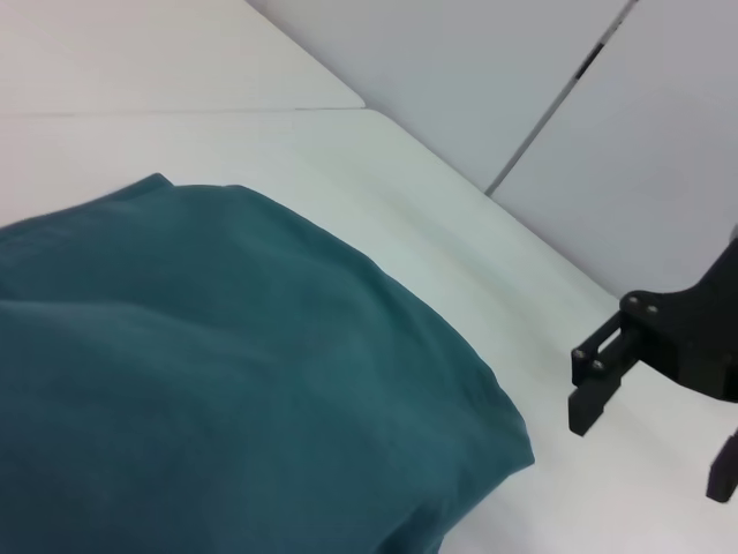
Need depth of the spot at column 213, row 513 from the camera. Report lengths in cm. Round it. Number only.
21

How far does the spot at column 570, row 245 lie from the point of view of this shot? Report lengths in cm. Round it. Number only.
79

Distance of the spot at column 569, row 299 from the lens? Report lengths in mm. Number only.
694

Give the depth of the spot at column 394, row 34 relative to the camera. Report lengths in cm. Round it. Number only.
81

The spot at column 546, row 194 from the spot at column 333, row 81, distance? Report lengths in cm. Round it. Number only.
28

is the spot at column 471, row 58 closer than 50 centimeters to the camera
nope

